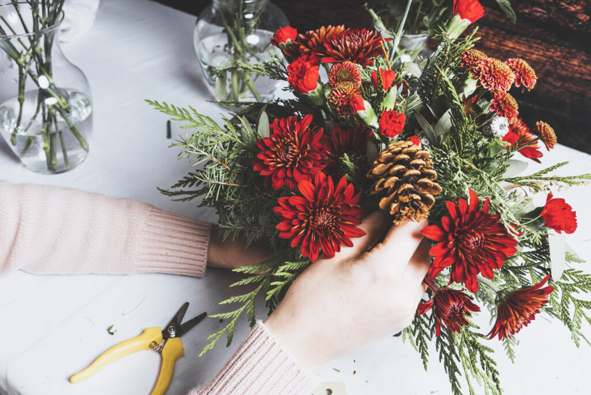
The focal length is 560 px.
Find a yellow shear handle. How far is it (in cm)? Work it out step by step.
Pixel: (119, 352)
Edges: (70, 379), (161, 329)
Apparent size = √((161 - 70)² + (379 - 329)²) = 104 px
True size ≈ 11.2 cm
Depth = focal length × true size / apparent size = 560 × 11.2 / 104 = 60.3 cm
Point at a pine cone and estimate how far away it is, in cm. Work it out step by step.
Pixel: (404, 181)
Edges: (395, 141), (414, 220)
Apparent size = √((414 - 395)² + (220 - 141)²) = 81 px
True size ≈ 7.0 cm
Depth = focal length × true size / apparent size = 560 × 7.0 / 81 = 48.4 cm
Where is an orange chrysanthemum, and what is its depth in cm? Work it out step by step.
Pixel: (519, 309)
Edges: (489, 338), (549, 276)
Apparent size = √((549 - 489)² + (338 - 276)²) = 86 px
True size ≈ 7.9 cm
Depth = focal length × true size / apparent size = 560 × 7.9 / 86 = 51.4 cm
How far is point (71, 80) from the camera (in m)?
0.804
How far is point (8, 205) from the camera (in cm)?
65.9
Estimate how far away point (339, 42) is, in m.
0.545
